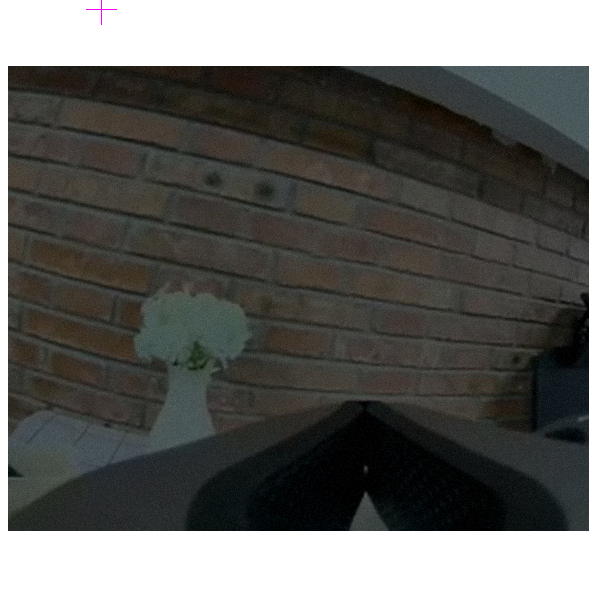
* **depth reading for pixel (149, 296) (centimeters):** 50
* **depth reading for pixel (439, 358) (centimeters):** 58
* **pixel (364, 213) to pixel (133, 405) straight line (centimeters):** 52
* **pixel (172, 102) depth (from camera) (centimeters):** 44
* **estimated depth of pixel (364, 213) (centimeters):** 51
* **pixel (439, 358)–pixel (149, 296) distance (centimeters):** 53
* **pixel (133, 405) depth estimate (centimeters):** 53
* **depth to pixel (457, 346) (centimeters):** 58
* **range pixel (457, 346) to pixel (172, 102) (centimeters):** 69
